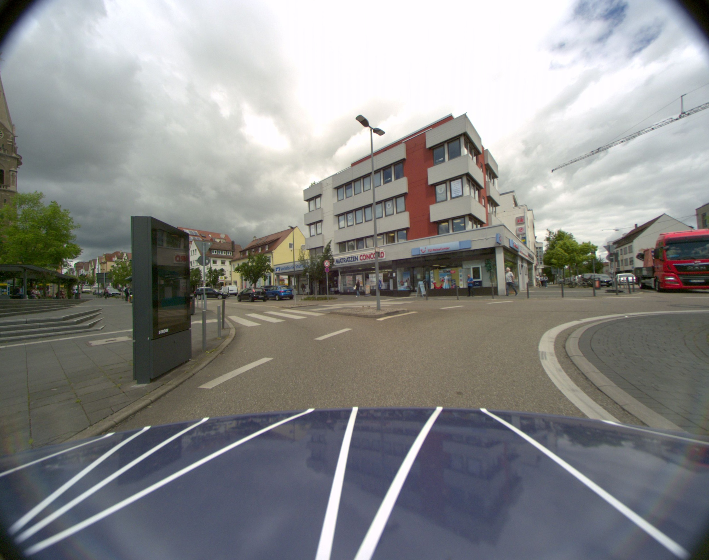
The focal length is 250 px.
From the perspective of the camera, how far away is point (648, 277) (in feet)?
66.3

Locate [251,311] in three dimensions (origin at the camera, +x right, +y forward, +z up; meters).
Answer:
(-6.49, 15.46, -1.81)

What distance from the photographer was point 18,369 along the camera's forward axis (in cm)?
525

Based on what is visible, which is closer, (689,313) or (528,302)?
(689,313)

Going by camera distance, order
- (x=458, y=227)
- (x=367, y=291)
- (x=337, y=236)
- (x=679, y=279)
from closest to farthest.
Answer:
(x=679, y=279) → (x=367, y=291) → (x=458, y=227) → (x=337, y=236)

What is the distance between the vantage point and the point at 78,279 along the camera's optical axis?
29.9 metres

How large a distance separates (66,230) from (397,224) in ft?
186

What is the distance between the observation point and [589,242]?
24884 mm

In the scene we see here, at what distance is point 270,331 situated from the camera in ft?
28.8

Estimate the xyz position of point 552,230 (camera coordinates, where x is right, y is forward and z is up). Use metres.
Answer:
(50.62, 64.18, 13.44)

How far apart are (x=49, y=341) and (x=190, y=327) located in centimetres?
369

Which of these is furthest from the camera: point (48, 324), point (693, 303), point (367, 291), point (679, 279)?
point (367, 291)

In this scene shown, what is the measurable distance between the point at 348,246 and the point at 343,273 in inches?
198

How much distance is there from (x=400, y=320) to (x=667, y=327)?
720 centimetres

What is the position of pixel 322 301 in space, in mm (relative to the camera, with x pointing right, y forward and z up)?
(-2979, 22125, -1675)

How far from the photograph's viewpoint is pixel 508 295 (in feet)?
54.8

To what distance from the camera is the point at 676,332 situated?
6142mm

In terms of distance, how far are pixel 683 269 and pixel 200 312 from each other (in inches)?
1156

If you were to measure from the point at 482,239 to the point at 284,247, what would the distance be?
120 ft

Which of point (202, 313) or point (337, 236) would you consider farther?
point (337, 236)

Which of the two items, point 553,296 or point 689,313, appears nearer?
point 689,313

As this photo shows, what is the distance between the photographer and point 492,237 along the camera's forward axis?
17.8m

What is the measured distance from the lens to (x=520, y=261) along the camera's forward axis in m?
23.7
